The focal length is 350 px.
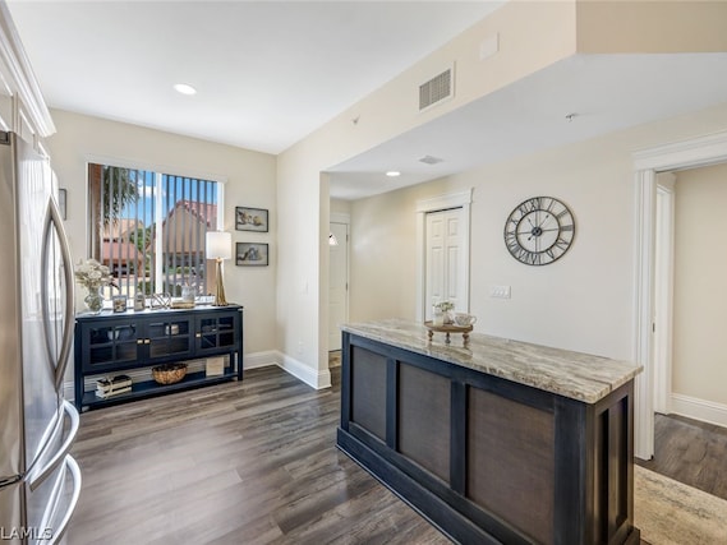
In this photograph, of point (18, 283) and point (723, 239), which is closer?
point (18, 283)

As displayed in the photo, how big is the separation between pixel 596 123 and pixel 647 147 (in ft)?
1.38

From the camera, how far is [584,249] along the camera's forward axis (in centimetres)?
290

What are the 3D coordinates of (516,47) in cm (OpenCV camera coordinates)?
(87, -127, 193)

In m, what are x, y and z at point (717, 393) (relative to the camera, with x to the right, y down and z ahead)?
(3.21, 1.10, 3.07)

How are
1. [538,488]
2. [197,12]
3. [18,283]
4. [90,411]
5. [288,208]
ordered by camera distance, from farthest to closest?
[288,208]
[90,411]
[197,12]
[538,488]
[18,283]

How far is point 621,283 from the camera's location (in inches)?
106

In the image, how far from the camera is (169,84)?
9.95 feet

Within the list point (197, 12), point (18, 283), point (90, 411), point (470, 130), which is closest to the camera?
point (18, 283)

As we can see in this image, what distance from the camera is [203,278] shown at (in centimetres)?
439

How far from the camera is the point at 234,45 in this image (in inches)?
97.3

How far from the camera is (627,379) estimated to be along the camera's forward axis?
4.87ft

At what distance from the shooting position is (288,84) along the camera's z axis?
2.99 meters

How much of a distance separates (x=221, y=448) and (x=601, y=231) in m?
3.49

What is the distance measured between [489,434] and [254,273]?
12.4 feet

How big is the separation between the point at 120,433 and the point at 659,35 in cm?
449

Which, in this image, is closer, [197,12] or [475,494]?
[475,494]

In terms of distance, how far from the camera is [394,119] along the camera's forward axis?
281 centimetres

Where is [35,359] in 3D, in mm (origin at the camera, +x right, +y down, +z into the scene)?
(-1264, 334, 1358)

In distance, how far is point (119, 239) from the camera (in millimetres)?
3876

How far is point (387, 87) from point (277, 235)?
8.60ft

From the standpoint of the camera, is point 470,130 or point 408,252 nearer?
point 470,130

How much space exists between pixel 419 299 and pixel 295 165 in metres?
2.38
